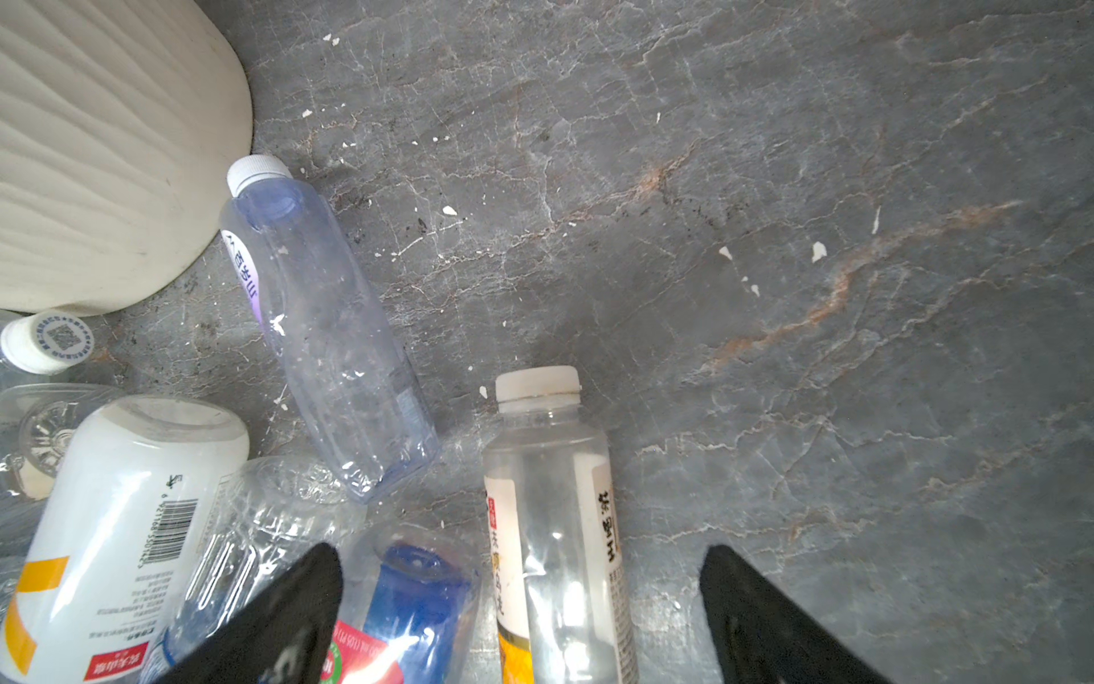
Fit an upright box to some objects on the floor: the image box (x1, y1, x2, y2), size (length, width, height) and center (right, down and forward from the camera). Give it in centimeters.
- clear plastic bottle: [221, 155, 439, 501]; [17.8, 5.1, 5.4]; [-11.1, -1.5, 19.8] cm

